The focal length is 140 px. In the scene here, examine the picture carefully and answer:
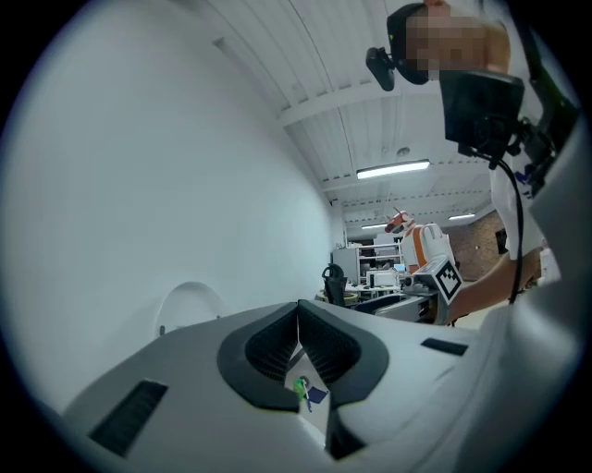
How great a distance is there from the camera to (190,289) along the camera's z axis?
0.475 m

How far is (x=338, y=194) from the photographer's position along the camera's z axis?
11.301 feet

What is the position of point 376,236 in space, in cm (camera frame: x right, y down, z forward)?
(276.9, 15.5, 446.1)

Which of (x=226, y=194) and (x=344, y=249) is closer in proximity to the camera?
(x=226, y=194)

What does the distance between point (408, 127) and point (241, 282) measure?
2.702 m

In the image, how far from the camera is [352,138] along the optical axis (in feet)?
5.827

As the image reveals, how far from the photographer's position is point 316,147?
2.020m

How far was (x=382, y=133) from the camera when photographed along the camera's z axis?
160.0 cm

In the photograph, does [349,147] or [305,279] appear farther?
[349,147]

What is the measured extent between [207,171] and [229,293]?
69.2 cm

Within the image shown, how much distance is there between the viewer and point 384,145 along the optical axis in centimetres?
180.9

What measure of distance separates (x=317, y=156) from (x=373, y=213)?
2.956 metres

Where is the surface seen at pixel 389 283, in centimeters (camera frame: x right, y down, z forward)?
(145.8, 80.0, 189.1)

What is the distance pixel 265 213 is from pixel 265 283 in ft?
1.780

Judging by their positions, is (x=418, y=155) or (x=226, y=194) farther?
(x=418, y=155)

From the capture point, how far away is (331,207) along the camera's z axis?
3685mm

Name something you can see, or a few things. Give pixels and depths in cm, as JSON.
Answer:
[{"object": "lid", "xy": [190, 302], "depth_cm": 46.2}]

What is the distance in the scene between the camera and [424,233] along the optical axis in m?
0.781
